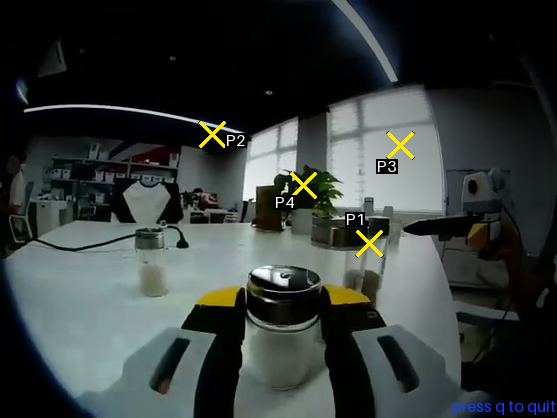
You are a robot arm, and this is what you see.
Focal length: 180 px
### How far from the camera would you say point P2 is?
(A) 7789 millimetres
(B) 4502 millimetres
B

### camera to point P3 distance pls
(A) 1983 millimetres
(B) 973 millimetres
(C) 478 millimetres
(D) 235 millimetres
A

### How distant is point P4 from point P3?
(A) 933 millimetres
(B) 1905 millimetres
B

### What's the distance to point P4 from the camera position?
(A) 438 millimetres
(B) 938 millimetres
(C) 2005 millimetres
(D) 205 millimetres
B

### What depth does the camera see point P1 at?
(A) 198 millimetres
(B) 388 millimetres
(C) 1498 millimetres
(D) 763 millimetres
A

